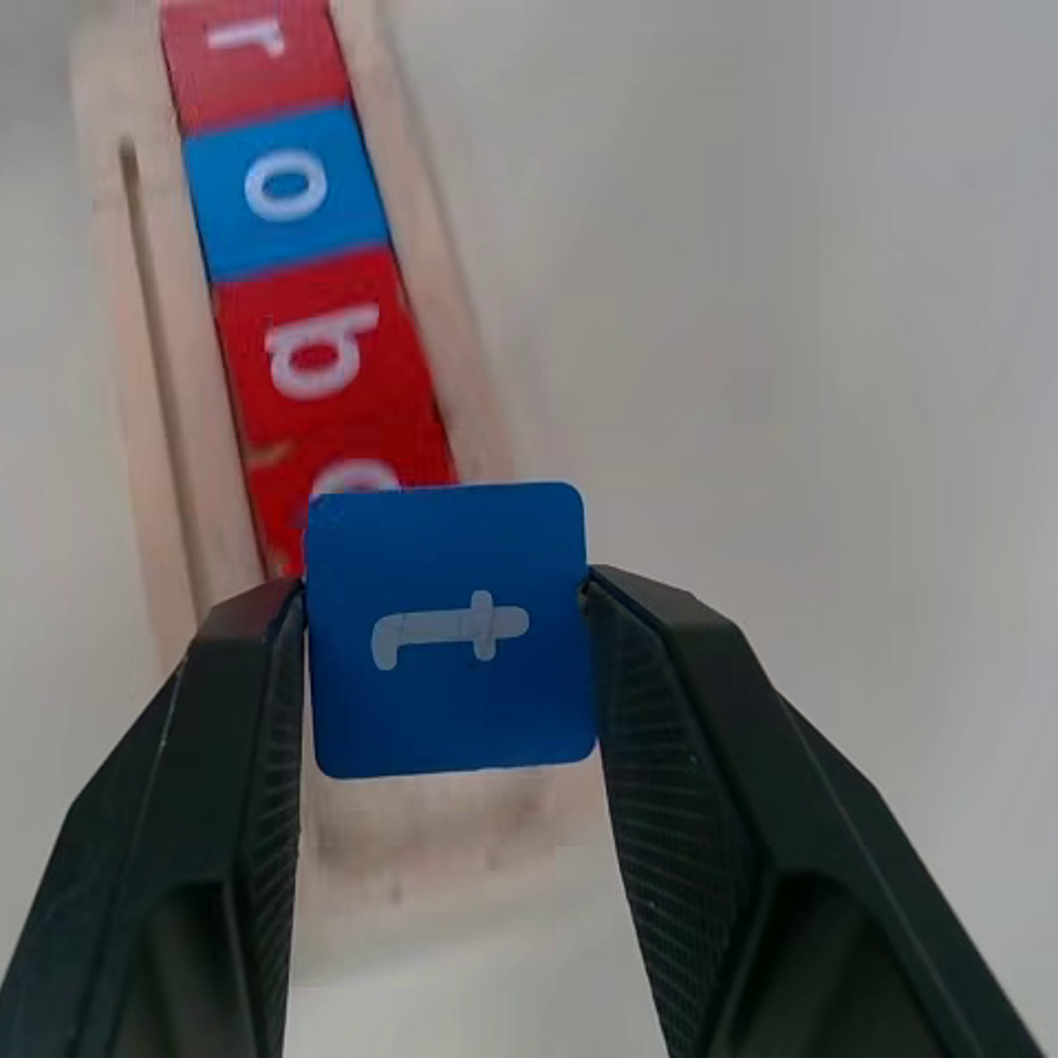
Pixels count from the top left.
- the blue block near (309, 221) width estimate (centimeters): 3
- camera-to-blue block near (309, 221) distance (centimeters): 16
